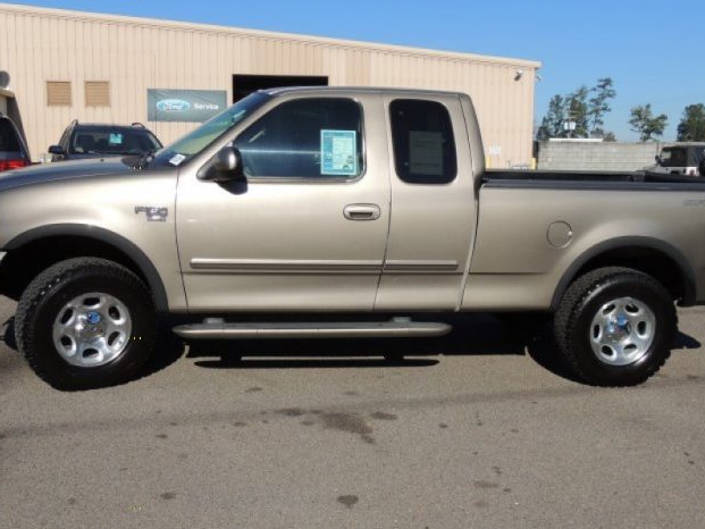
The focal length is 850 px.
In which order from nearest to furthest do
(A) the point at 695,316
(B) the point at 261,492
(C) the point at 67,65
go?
(B) the point at 261,492 < (A) the point at 695,316 < (C) the point at 67,65

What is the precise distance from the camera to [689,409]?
17.5 feet

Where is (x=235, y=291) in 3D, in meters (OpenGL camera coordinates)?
(-0.73, -0.17, -5.33)

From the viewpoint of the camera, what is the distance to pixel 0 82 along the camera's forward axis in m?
27.7

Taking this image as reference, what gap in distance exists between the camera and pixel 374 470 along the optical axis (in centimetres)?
421

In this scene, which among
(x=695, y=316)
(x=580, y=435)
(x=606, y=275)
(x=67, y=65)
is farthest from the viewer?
(x=67, y=65)

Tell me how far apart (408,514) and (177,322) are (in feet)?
12.9

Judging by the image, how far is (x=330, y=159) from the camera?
5389 mm

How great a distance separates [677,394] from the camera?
563 cm

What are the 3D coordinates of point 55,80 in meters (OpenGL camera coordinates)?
(-9.86, 6.11, -28.36)

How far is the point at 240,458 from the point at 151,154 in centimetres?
231

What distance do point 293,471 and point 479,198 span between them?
7.35ft

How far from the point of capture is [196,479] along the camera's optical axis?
4.04 m

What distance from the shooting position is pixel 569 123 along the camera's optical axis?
4401 cm

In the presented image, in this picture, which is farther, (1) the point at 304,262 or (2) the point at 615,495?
(1) the point at 304,262

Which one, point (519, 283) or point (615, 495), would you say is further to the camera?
point (519, 283)

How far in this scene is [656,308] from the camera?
5.65m

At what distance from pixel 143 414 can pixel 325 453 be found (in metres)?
1.18

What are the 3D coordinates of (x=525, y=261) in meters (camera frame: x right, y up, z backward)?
(1.13, 0.02, -5.56)

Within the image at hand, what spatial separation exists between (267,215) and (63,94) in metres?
25.6

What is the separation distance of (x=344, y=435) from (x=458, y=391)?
114 cm

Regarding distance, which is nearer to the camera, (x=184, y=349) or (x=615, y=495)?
(x=615, y=495)

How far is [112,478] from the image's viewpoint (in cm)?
402
